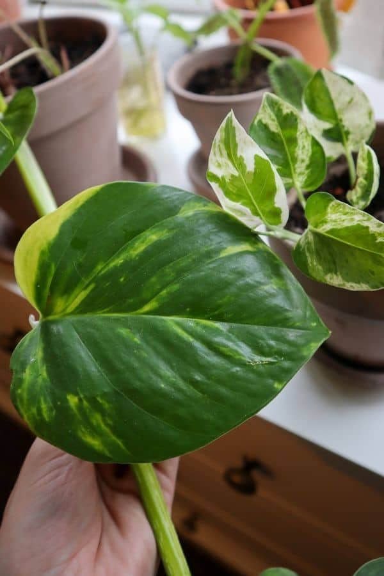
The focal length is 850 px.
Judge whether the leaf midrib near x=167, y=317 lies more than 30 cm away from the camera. yes
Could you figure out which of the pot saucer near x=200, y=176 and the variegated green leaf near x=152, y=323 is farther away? pot saucer
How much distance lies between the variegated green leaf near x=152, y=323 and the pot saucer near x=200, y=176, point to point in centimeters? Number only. 32.6
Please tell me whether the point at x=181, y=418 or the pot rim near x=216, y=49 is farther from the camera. pot rim near x=216, y=49
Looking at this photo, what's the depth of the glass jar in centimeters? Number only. 85.6
